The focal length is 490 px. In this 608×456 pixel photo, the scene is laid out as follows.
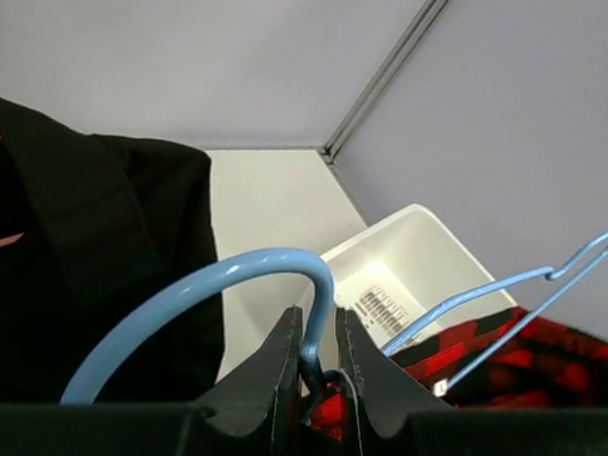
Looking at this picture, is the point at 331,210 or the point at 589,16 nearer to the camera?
the point at 589,16

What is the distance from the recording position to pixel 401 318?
0.883 metres

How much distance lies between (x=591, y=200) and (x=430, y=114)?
1.180 feet

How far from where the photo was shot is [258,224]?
0.892 meters

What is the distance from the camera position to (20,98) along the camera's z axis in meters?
0.701

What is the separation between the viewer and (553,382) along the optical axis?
396mm

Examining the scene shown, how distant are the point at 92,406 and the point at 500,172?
0.962m

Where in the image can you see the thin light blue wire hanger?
(264, 261)

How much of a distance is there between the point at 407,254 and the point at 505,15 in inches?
18.26

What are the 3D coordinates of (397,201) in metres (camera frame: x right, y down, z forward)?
(0.211, -0.058, 1.095)

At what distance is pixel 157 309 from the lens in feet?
0.316

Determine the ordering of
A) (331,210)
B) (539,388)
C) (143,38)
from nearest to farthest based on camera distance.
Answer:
(539,388)
(143,38)
(331,210)

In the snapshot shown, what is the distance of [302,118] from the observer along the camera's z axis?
106.5cm

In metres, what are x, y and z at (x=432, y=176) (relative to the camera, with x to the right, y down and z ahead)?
(0.271, -0.107, 1.021)

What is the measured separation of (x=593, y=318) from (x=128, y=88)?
0.854m

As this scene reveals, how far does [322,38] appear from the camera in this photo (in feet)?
2.942

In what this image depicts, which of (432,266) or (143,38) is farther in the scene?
(432,266)

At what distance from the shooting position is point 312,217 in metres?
0.980
